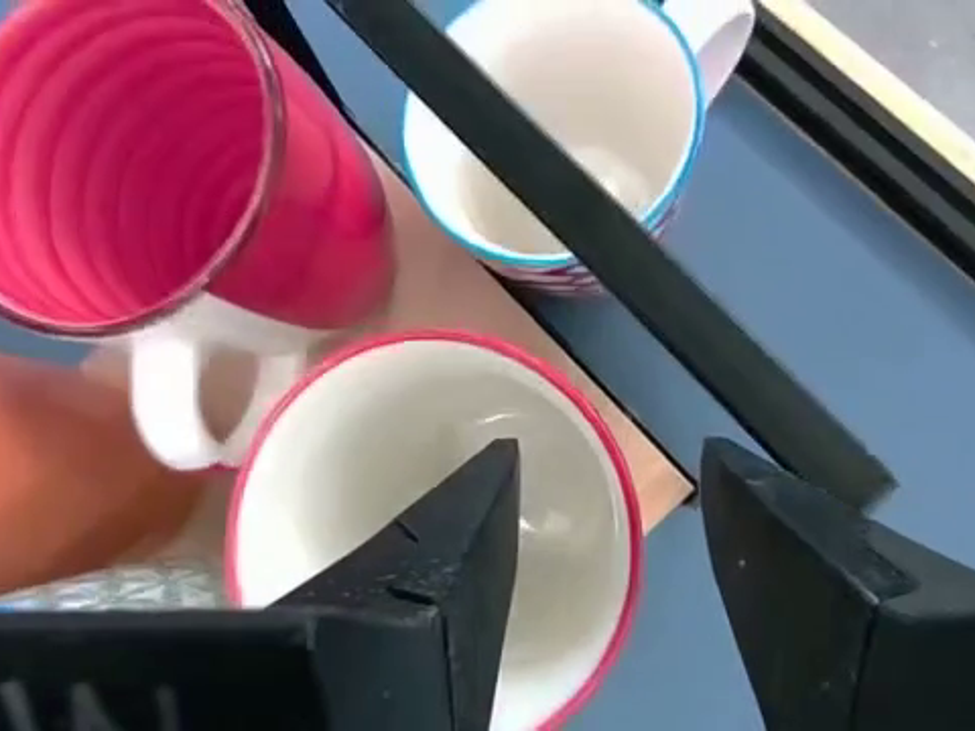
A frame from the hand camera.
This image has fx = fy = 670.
Which side of the fingers is the orange mug on, and how far over? Answer: 6.0 in left
The white handle at [167, 362] is on the left or the right of the end effector? Answer: left
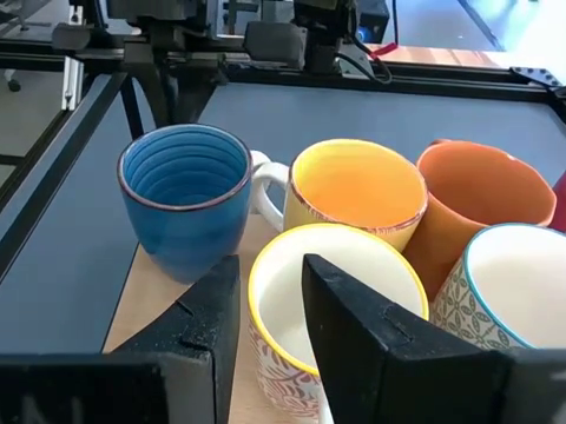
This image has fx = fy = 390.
Which side of the fingers is the blue mug at [186, 165] on, and how far over? Answer: 2.1 in left
The orange mug at [487, 190] is on the left or the right of the end effector? Answer: right
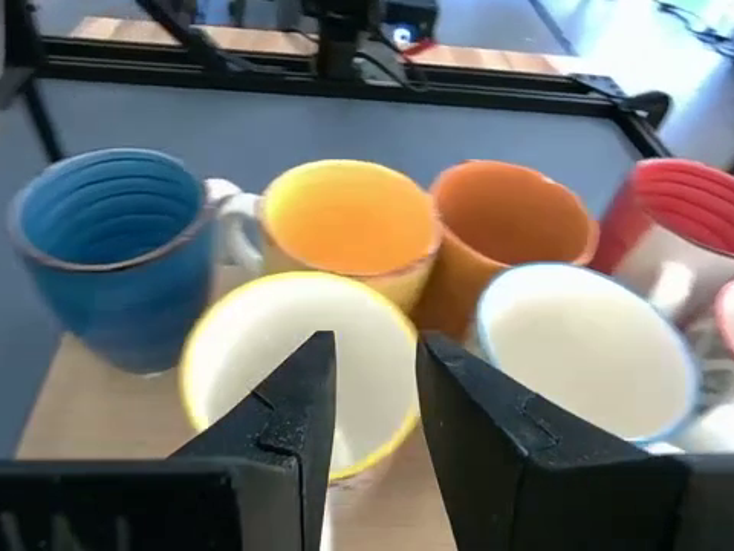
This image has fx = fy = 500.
Which side of the fingers is the blue mug at [113, 215] on, and how far over? Answer: 5.1 in left
The white mug at [575, 335] is on the left or the right of the end effector? Answer: right
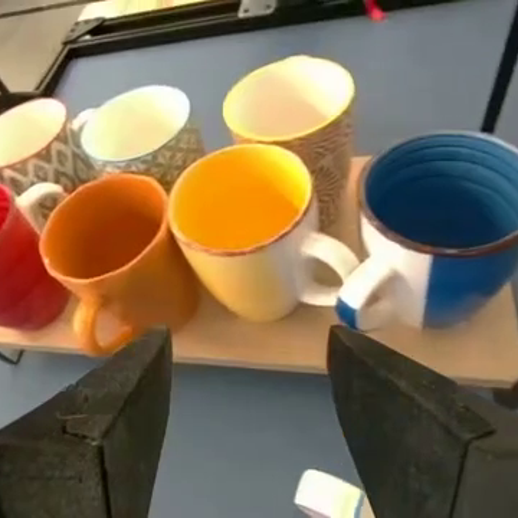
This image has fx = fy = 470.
Which side of the fingers is the white handle at [321, 246] on, and how far over? Answer: 2.0 in right
The blue glazed mug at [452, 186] is on the left or the right of the end effector? Answer: right
